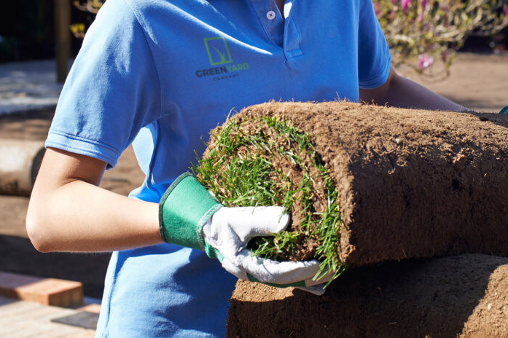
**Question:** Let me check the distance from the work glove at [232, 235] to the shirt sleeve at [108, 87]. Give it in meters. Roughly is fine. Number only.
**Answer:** 0.3

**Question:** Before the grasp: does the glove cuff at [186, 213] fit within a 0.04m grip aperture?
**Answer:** no

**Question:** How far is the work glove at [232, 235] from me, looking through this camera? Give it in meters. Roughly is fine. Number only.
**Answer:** 1.3

